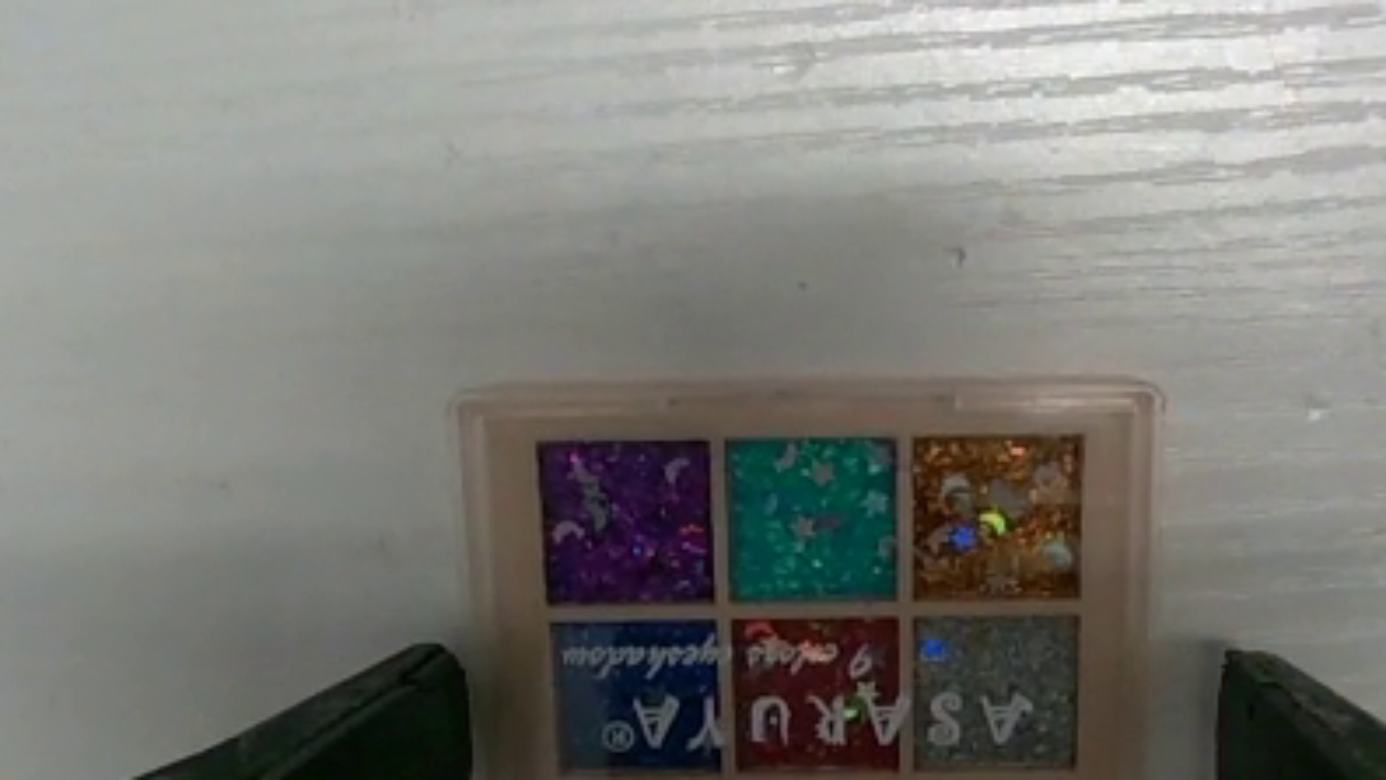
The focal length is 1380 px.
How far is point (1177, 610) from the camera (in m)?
0.148
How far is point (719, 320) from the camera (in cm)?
14.0
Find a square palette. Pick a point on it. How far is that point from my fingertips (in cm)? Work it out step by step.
Where the fingertips would meet: at (837, 682), depth ≈ 14.9 cm
Square palette: at (806, 701), depth ≈ 14.8 cm
Forward = object depth - fingertip depth = 14.8 - 14.9 = -0.1 cm
Right of the fingertips ≈ -0.3 cm
Down from the fingertips ≈ 0.2 cm
Straight-line distance = sqrt(forward^2 + right^2 + down^2) = sqrt((-0.1)^2 + (-0.3)^2 + 0.2^2) = 0.4 cm
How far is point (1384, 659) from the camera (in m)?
0.150
